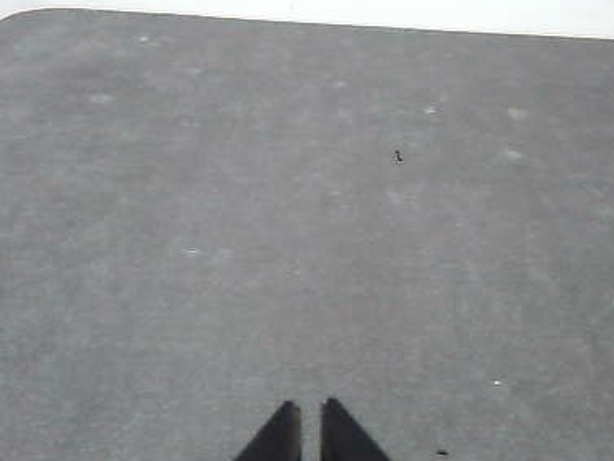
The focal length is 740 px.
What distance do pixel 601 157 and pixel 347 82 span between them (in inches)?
7.99

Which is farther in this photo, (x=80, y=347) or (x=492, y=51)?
(x=492, y=51)

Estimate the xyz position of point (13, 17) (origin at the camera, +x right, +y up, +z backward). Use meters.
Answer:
(-0.270, 0.197, -0.691)

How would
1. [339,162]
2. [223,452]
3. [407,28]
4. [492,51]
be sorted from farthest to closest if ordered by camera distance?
[407,28]
[492,51]
[339,162]
[223,452]

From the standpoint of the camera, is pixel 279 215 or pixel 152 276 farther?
pixel 279 215

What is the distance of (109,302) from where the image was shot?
337mm

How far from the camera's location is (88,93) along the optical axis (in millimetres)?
544

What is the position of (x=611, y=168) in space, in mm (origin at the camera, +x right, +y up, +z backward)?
(197, 40, -479)

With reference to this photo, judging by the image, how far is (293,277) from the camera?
36.0cm

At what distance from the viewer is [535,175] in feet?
1.527

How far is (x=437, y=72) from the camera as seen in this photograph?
2.031ft

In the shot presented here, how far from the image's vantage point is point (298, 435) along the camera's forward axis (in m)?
0.112

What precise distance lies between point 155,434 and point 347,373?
81mm

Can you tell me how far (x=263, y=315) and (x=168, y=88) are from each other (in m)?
0.282

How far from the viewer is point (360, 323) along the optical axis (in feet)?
1.090

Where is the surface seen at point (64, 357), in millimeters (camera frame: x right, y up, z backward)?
(-100, -52, -304)

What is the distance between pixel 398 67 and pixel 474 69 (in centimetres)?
6.5

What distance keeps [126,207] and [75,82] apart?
197 mm

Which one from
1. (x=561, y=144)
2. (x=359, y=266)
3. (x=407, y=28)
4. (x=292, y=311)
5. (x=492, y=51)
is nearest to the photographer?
(x=292, y=311)

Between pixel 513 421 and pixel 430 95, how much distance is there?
13.41 inches

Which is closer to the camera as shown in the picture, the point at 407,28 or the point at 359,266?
the point at 359,266

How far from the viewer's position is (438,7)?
708mm

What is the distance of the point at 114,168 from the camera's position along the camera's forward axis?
1.468 feet
